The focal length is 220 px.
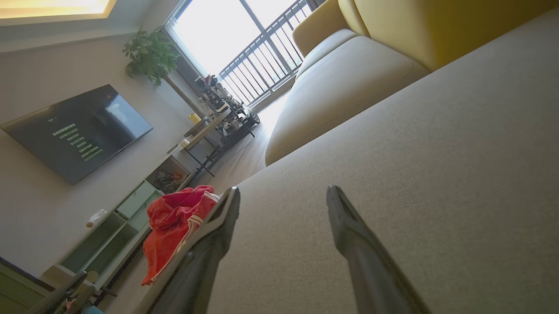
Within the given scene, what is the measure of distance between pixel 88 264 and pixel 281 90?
10.587 feet

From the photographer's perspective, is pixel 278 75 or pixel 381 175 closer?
pixel 381 175

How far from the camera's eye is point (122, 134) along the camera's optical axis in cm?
245.5

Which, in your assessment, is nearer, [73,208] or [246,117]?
[73,208]

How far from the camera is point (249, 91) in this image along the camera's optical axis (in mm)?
3899

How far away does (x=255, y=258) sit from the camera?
0.963 ft

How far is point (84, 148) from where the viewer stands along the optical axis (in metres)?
2.082

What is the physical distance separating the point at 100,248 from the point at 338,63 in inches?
90.25

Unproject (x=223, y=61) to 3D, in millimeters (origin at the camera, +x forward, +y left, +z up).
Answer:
(3752, 961, 1656)

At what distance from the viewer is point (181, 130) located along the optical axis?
10.558 ft

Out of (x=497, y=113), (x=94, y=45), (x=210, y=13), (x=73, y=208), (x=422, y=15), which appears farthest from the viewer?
(x=210, y=13)

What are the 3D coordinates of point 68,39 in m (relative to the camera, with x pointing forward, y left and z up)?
(2.447, 2.511, 1.403)

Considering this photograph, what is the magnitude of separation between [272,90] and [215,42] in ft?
4.040

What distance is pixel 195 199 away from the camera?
56.6 cm

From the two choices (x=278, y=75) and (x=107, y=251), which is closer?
(x=107, y=251)

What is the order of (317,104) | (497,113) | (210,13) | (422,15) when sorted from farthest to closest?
1. (210,13)
2. (317,104)
3. (422,15)
4. (497,113)

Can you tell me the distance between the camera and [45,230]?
5.476ft

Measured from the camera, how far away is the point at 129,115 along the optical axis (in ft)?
8.597

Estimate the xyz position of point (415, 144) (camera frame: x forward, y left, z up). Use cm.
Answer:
(25.8, -16.2, 1.5)

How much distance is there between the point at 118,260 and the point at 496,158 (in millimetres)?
2413

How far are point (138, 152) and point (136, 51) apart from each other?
154.4 cm

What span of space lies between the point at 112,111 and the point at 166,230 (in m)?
2.679

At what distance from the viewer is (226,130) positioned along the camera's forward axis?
3.176 metres
